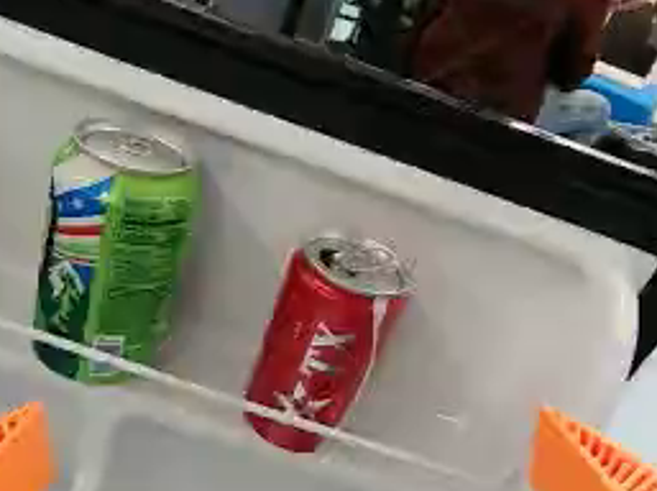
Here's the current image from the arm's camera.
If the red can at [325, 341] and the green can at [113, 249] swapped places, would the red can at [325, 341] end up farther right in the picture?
No
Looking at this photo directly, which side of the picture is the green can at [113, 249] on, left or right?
Left
